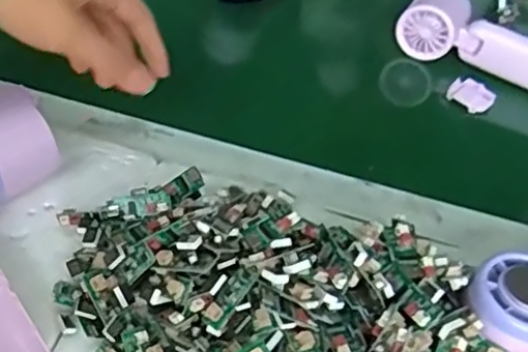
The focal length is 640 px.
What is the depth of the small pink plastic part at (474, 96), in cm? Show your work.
Opposite edges: (451, 83), (490, 107)
Actual size ≈ 4.2 cm
Apparent size = √((490 − 451)² + (107 − 83)²) = 46 px
Depth = focal length × actual size ÷ apparent size = 640 × 4.2 ÷ 46 = 58.4 cm
